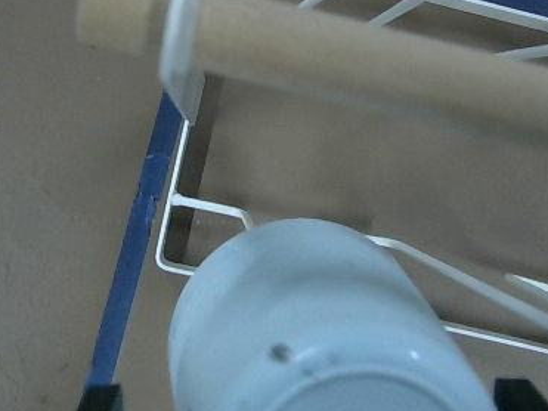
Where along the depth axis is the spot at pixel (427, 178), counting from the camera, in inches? 11.0 inches
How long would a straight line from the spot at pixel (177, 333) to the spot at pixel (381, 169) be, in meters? 0.128 meters
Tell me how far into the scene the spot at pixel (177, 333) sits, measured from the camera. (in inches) 7.2 inches
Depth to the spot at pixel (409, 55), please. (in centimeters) 10.1 centimeters
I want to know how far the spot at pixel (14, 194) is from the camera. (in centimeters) 26.6 centimeters
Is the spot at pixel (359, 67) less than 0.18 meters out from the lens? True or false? True
